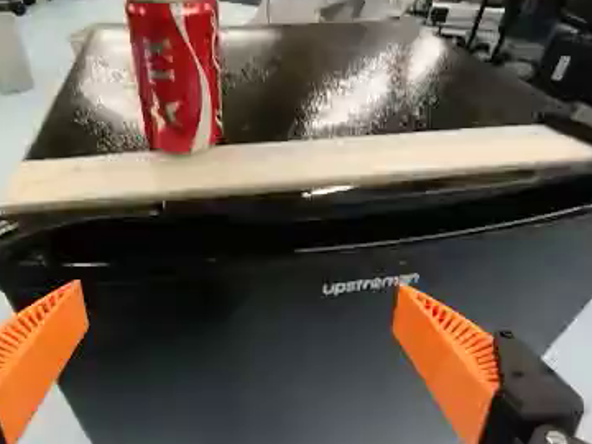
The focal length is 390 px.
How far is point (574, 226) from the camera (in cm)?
27.9
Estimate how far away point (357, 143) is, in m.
0.301
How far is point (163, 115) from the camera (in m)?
0.268
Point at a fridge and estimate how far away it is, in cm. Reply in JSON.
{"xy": [254, 410], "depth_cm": 37.8}
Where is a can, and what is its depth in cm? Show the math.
Pixel: (176, 69)
Edges: (135, 72), (218, 62)
Apparent size = sqrt((218 - 135)**2 + (72 - 62)**2) = 84 px
Physical size ~ 5.4 cm
Depth = focal length * physical size / apparent size = 390 * 5.4 / 84 = 25.1 cm
